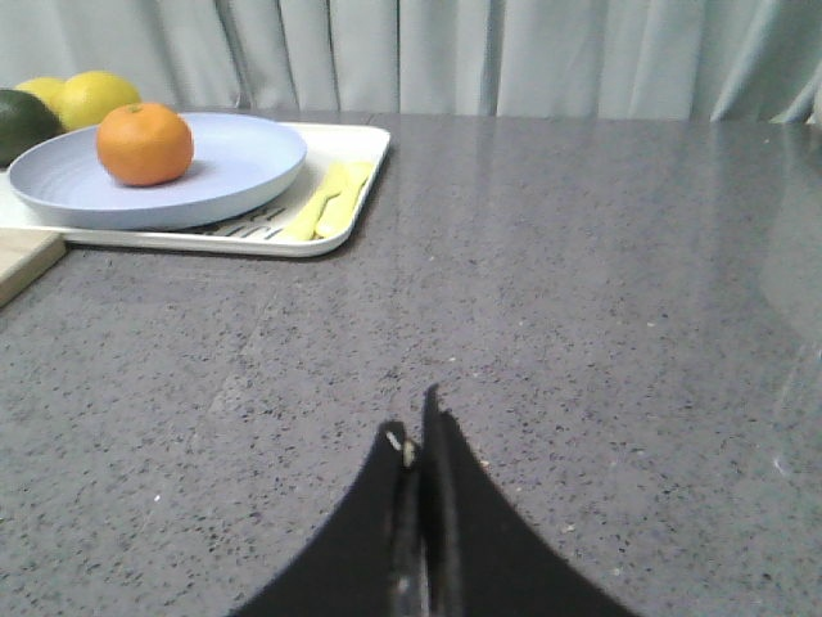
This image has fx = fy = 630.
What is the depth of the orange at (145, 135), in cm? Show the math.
Physical size ≈ 6.5 cm
Endpoints: (145, 103), (145, 185)
Apparent size = 185 - 103 = 82 px
Distance from the camera = focal length × physical size / apparent size = 630 × 6.5 / 82 = 49.9 cm
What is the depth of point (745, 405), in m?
0.302
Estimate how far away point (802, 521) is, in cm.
24.5
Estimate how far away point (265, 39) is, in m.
0.711
